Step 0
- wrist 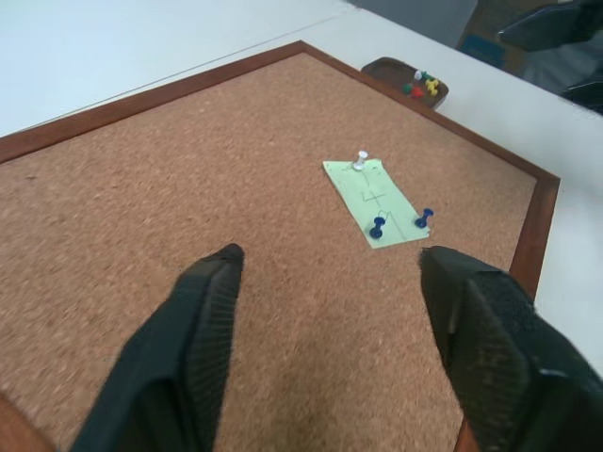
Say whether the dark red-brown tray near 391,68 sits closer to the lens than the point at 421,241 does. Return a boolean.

false

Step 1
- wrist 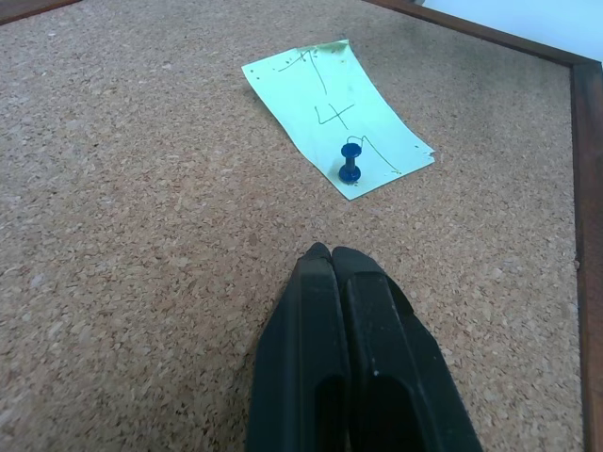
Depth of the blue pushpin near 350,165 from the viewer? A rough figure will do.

13cm

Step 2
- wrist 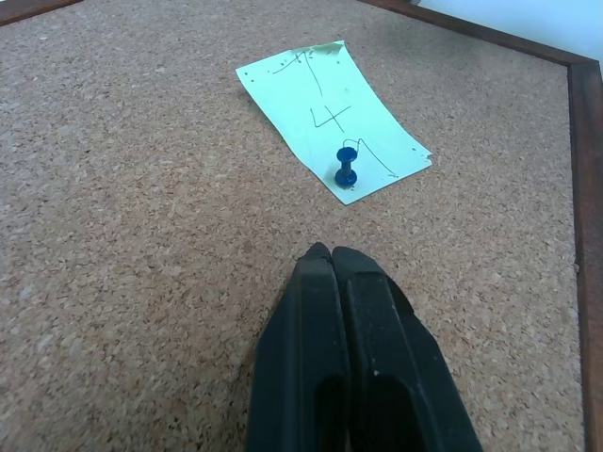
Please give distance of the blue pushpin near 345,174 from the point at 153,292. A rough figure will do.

7cm

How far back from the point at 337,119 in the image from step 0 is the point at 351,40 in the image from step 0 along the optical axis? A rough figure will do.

16cm

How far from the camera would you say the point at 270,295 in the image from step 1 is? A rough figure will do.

10cm

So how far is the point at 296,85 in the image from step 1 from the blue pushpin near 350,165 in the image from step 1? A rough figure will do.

6cm

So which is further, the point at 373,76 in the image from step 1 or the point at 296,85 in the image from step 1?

the point at 373,76 in the image from step 1

